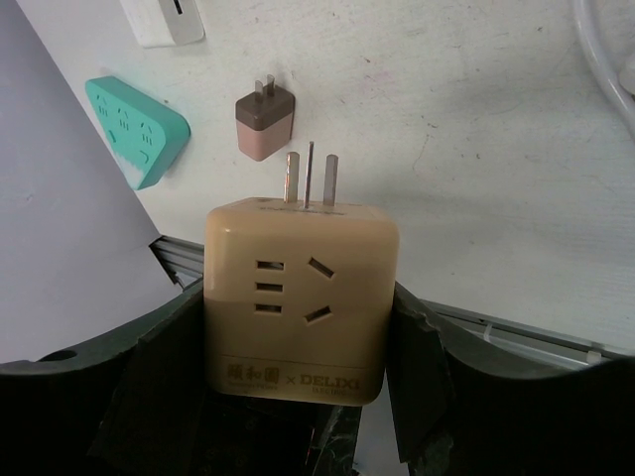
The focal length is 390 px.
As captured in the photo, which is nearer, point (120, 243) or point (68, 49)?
point (68, 49)

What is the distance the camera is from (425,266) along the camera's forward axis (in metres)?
0.317

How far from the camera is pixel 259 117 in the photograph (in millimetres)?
278

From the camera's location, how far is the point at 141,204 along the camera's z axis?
715mm

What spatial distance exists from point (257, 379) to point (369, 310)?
41 mm

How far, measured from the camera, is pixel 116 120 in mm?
443

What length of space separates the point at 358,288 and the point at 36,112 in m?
0.673

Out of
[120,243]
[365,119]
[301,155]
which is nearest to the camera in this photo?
[365,119]

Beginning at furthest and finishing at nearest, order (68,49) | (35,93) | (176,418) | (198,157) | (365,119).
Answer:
(35,93) → (68,49) → (198,157) → (365,119) → (176,418)

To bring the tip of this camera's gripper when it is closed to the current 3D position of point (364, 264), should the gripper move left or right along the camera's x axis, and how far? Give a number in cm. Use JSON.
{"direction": "right", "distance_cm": 1.9}

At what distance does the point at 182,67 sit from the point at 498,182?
30.2cm

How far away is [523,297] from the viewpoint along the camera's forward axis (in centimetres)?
27.2

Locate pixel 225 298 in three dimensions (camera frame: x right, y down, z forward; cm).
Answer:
(-2.7, 1.6, 11.3)

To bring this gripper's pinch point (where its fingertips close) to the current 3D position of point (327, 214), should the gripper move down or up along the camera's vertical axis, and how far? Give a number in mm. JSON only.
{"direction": "up", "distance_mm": 25}

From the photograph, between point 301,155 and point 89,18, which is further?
point 89,18

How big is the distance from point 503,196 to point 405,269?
116 millimetres

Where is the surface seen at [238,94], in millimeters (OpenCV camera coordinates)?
(-69, -130, 338)

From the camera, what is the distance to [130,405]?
2.97 inches

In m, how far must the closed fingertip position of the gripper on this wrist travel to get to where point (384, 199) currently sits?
0.171

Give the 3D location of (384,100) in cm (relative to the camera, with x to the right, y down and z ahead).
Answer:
(4.3, -9.2, 25.0)

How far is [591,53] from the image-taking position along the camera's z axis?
169 mm

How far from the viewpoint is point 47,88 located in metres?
0.583

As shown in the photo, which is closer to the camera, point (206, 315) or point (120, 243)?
point (206, 315)

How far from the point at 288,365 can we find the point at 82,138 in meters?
0.666

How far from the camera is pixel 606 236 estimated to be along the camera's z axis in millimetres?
212

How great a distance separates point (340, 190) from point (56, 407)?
289 mm

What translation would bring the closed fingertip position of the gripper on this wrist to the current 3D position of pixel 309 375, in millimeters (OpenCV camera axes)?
(4, 23, -32)
